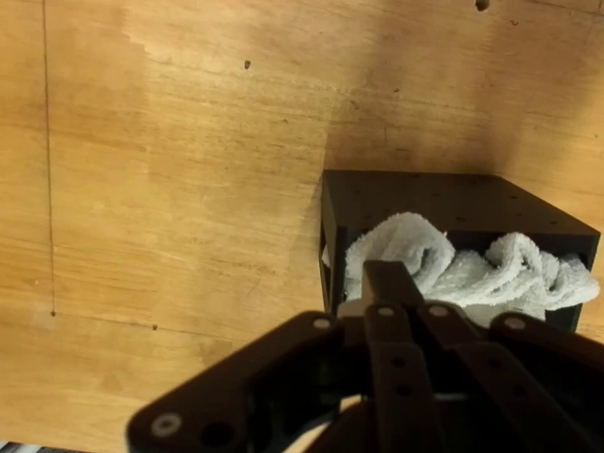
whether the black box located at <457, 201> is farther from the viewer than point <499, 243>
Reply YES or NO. YES
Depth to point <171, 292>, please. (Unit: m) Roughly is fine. The camera sees point <171, 292> at a depth of 0.39 metres.
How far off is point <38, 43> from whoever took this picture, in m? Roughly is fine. Seen from the camera, point <38, 43> lies at a depth of 0.33 metres.
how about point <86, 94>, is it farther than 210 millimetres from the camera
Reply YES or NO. YES
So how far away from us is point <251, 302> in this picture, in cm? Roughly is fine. Point <251, 302> has a depth from the camera of 39 centimetres.
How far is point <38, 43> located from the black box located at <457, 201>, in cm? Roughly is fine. The black box located at <457, 201> lies at a distance from point <38, 43> of about 31 centimetres.
